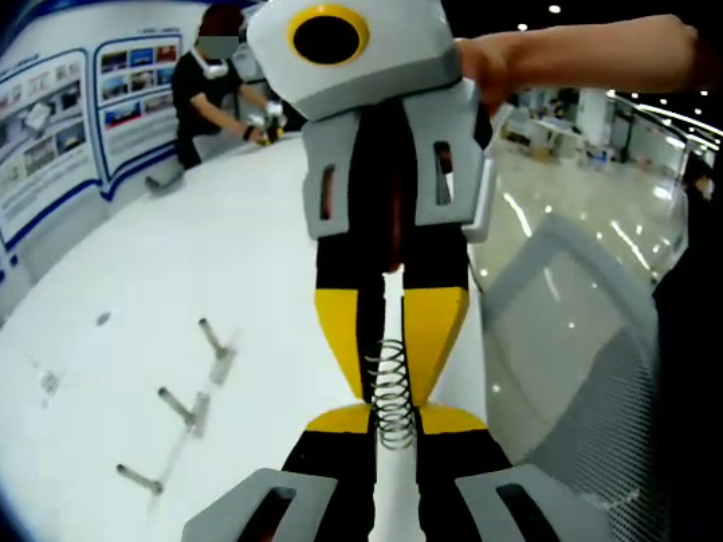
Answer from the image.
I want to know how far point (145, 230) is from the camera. 60.8 cm
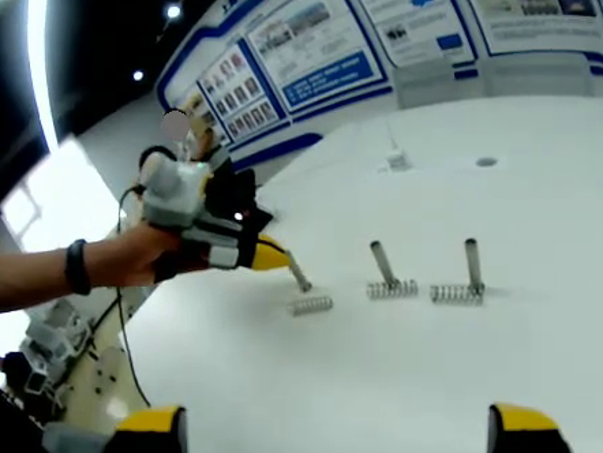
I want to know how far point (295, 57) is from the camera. 235.8 cm
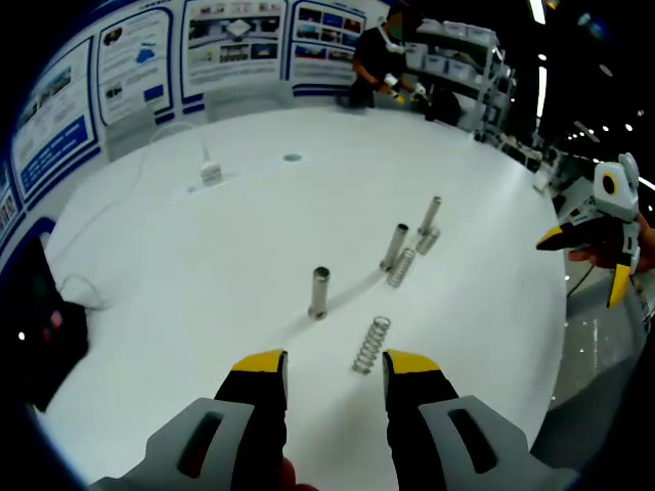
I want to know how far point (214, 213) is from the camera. 27.0 cm
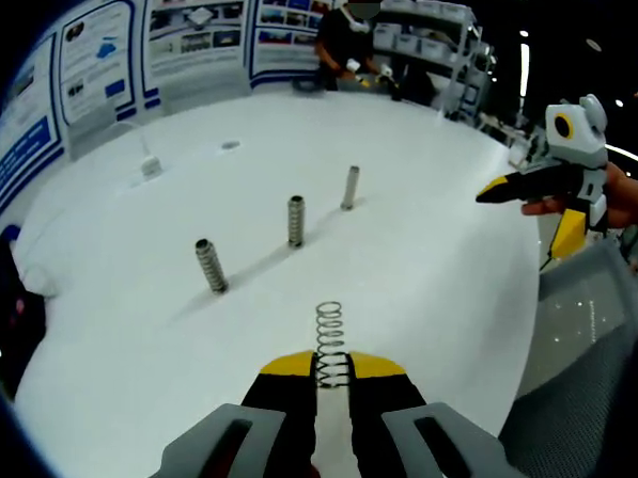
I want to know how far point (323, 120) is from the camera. 59.8 cm
